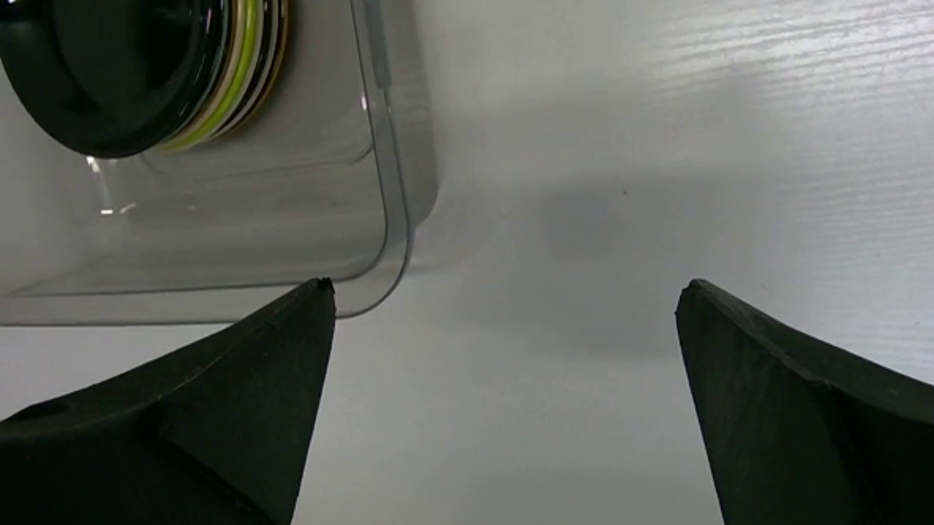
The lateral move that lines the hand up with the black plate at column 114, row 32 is 19.4 cm left.
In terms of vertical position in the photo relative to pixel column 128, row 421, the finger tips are further up.
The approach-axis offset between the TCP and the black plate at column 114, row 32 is 18.2 cm.
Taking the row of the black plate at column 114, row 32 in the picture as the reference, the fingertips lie below it.
